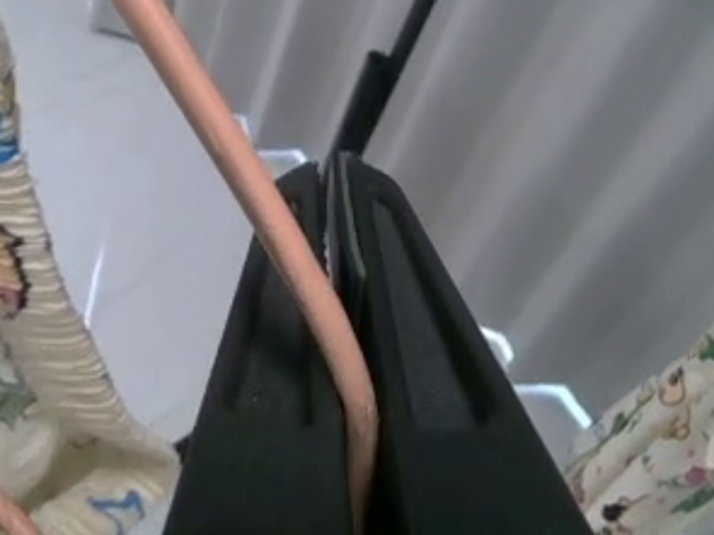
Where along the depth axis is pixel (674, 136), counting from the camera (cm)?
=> Depth: 125.4 cm.
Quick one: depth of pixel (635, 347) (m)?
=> I'd say 1.445 m.
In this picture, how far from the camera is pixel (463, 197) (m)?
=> That's 1.546 m.
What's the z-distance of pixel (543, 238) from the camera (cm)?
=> Estimated at 147.6 cm.
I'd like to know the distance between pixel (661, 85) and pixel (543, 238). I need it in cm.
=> Somewhere around 35.2 cm.
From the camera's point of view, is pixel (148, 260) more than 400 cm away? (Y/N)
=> N
